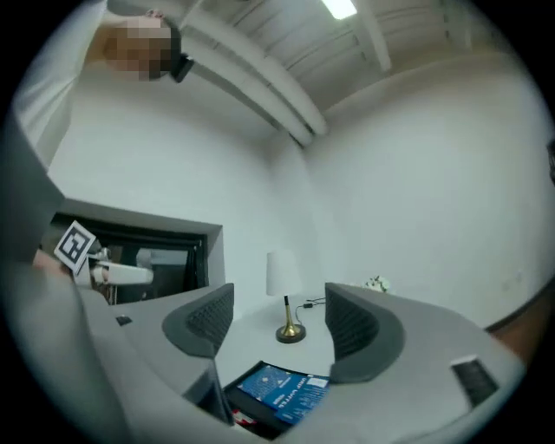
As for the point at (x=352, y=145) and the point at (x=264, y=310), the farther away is the point at (x=352, y=145).
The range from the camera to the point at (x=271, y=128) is 52 inches.
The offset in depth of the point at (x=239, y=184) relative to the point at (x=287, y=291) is 23 inches.
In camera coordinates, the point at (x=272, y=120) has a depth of 53 inches.
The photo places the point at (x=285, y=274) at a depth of 18 inches.
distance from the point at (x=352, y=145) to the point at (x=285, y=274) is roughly 48 inches
